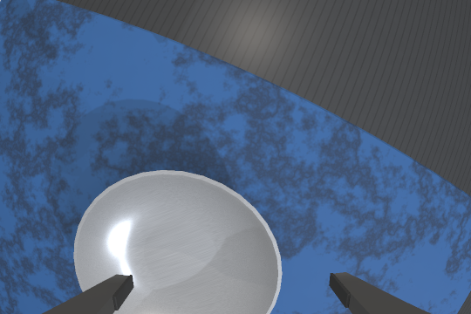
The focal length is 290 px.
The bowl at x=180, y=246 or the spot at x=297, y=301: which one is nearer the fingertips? bowl
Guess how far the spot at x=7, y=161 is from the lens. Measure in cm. 25
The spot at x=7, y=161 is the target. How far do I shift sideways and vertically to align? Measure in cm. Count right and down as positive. [-24, -5]
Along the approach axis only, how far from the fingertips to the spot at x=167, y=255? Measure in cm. 12
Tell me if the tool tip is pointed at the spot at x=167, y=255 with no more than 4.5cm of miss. nope
